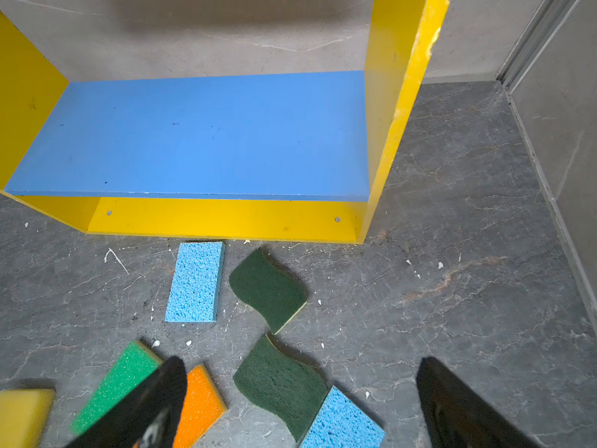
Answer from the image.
If the left and right halves of the photo were swapped, would the light blue sponge at column 199, row 260 end up in the left half?

no

If the photo is rotated 90 degrees clockwise, which ends up farther right: the light blue sponge at column 199, row 260 or the green sponge at column 277, row 381?

the light blue sponge

To look directly at the light blue sponge at column 199, row 260, should a person sharing the camera's viewpoint turn right or left?

left

